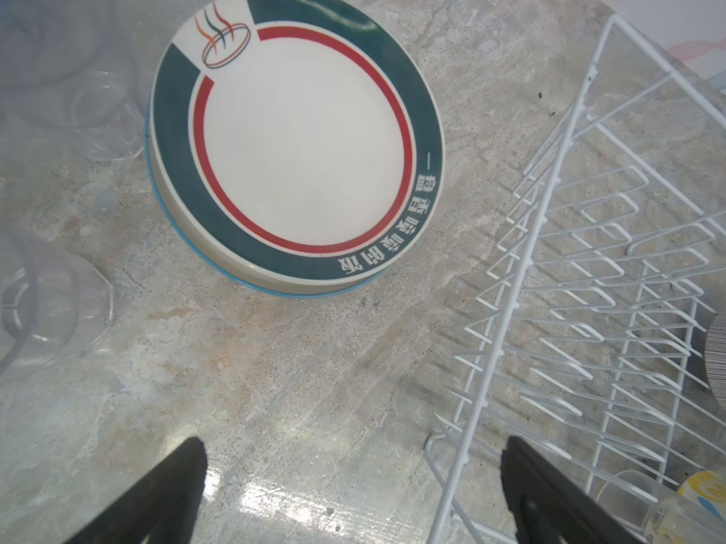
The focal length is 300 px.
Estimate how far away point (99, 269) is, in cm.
21.5
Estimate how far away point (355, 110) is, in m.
0.240
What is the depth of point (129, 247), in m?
0.220
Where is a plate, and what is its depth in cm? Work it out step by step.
Location: (296, 134)
Endpoints: (147, 148), (443, 148)
Size in the image = 443 - 147 = 296 px
True size: about 20.1 cm
Depth = focal length * true size / size in the image = 300 * 20.1 / 296 = 20.4 cm
